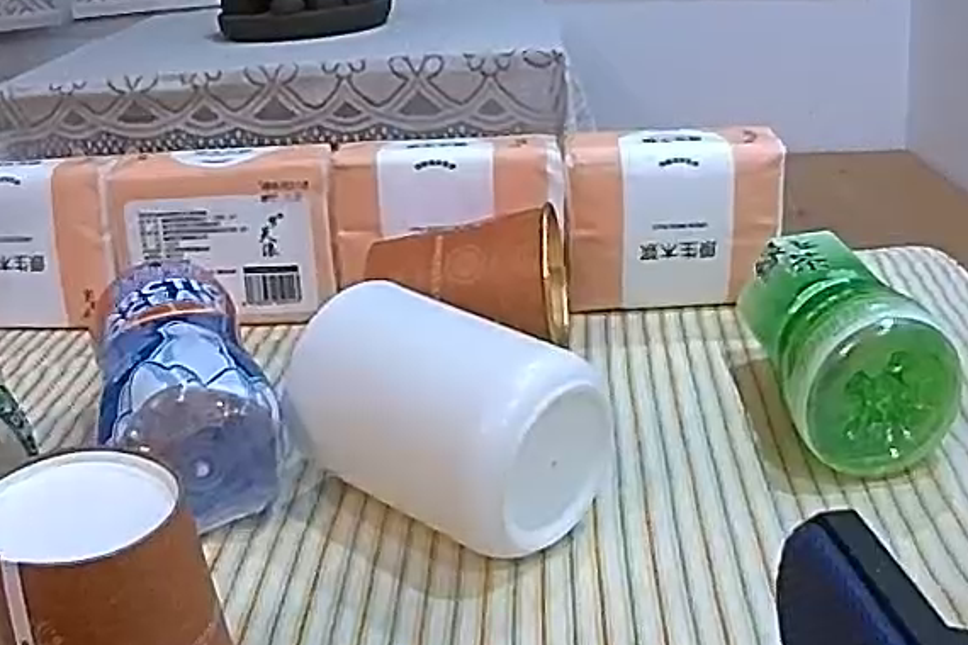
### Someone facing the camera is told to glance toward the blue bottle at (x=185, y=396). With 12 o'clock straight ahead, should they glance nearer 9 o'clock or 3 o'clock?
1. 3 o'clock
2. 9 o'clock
1

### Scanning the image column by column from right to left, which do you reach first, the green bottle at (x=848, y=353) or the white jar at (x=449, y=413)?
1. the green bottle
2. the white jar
1

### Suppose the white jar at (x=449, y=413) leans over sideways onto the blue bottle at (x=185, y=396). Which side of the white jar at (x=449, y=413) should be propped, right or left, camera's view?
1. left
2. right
1

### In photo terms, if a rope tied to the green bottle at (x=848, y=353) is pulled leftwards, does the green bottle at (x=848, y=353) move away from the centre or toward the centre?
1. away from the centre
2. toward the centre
2

